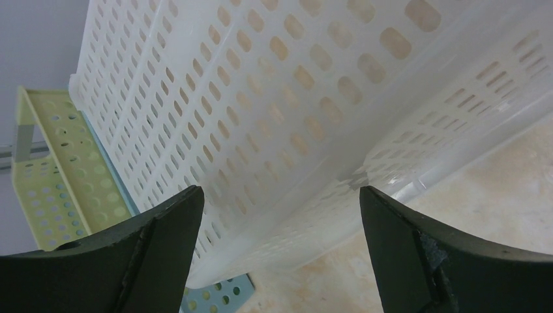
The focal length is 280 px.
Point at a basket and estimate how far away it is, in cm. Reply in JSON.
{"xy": [281, 102], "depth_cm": 11.7}
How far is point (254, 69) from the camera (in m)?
0.12
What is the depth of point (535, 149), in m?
0.14
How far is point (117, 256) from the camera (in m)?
0.07
